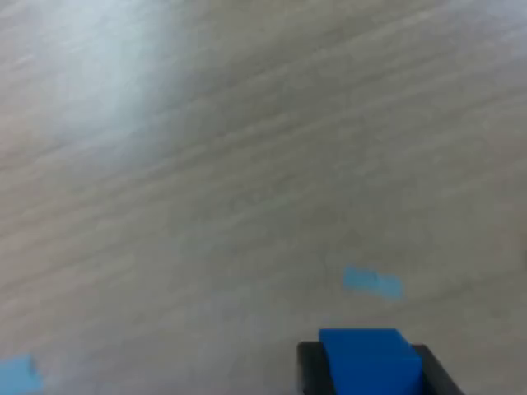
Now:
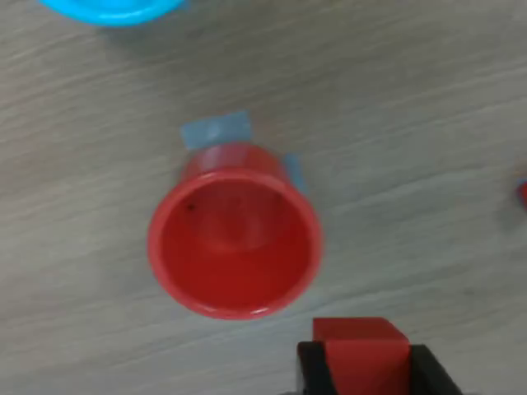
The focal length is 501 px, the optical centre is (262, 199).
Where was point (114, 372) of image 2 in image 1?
out of view
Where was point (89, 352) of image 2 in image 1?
out of view
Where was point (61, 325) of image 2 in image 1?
out of view
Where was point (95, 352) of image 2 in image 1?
out of view
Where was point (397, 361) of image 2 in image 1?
moved
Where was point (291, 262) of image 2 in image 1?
out of view
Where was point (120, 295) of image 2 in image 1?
out of view
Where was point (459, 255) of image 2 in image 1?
out of view
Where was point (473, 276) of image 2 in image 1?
out of view
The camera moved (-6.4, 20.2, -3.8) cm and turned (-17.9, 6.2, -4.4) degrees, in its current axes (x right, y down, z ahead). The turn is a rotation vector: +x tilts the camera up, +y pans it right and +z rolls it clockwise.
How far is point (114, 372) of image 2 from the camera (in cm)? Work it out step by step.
In image 1: out of view, so can't triangulate
Depth ≈ 39.7 cm
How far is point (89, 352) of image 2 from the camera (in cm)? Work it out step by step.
In image 1: out of view, so can't triangulate
Depth ≈ 38.8 cm
